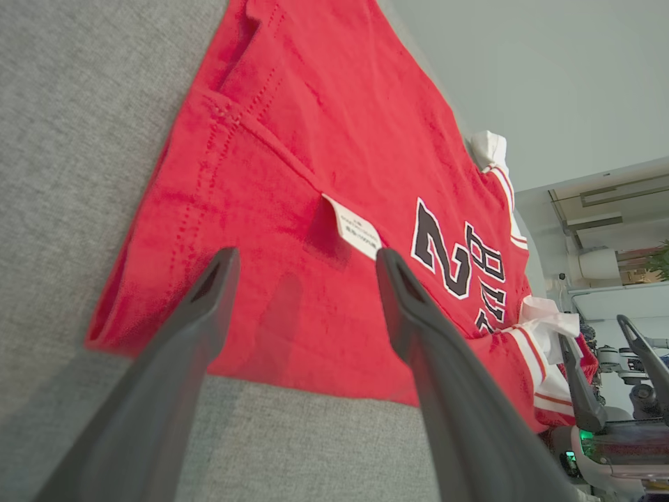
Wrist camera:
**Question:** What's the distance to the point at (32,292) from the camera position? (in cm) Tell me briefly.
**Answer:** The point at (32,292) sits 7.6 centimeters from the camera.

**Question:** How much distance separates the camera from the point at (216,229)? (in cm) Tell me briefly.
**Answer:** Looking through the camera, the point at (216,229) is about 11.1 centimeters away.

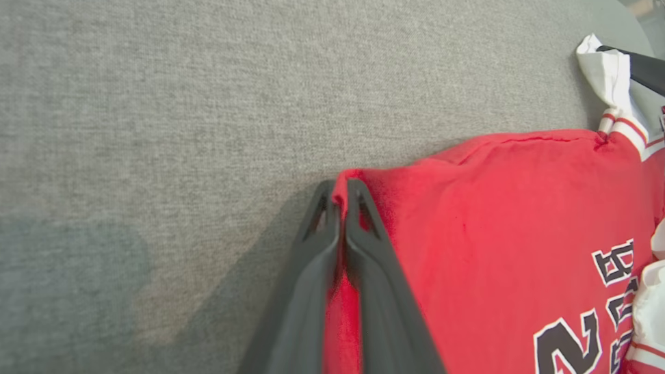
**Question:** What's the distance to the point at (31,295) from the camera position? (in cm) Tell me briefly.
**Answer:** The point at (31,295) sits 7.6 centimeters from the camera.

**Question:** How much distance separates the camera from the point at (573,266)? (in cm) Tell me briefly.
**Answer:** Looking through the camera, the point at (573,266) is about 19.8 centimeters away.

